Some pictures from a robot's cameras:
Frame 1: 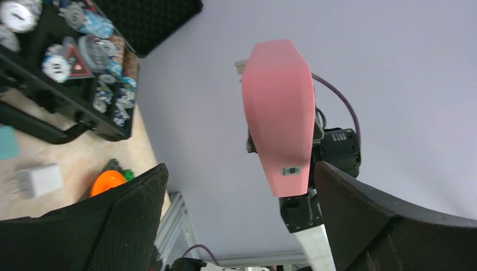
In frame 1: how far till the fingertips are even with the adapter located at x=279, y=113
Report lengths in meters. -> About 0.017m.
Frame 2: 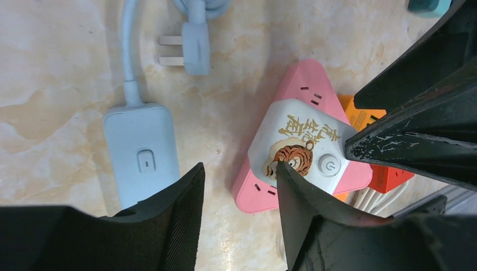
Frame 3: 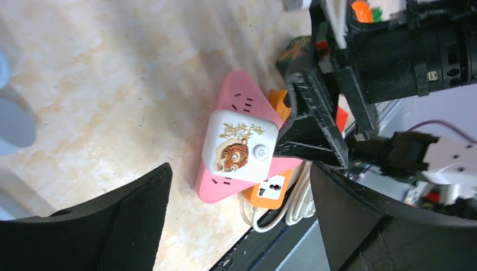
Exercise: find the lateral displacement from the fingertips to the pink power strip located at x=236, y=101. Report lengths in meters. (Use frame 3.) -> Left: 0.007m.
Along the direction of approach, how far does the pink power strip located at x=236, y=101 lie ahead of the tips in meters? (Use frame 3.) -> About 0.116m.
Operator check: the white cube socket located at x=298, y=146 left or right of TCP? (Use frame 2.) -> Right.
